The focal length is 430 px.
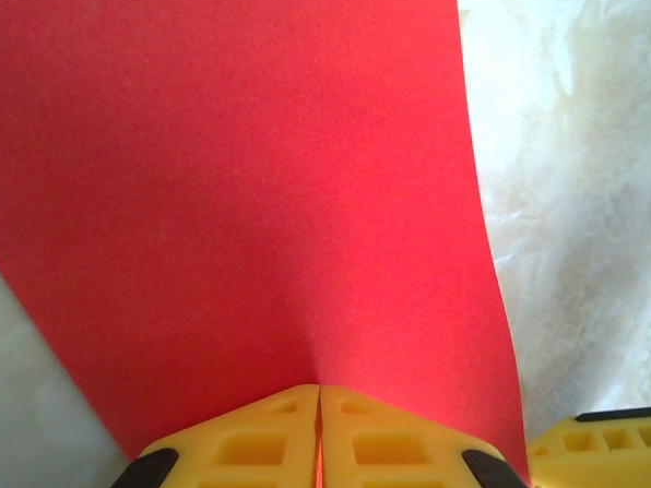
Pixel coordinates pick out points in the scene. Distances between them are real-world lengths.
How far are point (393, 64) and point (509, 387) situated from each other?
0.107 m

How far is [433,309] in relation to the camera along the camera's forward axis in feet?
0.354

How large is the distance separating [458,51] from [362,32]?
2.7 centimetres

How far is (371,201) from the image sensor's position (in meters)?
0.090

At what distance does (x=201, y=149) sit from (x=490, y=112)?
7.4 centimetres

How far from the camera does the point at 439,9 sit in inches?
3.48

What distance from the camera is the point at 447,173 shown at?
10.1cm

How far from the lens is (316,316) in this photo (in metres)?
0.088

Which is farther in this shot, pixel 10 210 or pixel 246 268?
pixel 246 268

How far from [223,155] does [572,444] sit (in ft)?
0.469

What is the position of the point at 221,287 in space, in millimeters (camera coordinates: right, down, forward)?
(-18, 8, 75)

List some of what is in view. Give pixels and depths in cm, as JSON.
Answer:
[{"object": "paper", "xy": [225, 180], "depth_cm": 7.1}]

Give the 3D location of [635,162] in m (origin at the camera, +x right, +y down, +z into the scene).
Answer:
(0.119, -0.031, 0.166)

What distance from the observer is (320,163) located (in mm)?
81

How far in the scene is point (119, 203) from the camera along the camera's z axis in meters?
0.062

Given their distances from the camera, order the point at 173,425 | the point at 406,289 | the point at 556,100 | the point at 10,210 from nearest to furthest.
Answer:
1. the point at 10,210
2. the point at 173,425
3. the point at 406,289
4. the point at 556,100

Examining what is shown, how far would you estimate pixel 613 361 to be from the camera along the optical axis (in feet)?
0.684

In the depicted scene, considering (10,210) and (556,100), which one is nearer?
(10,210)
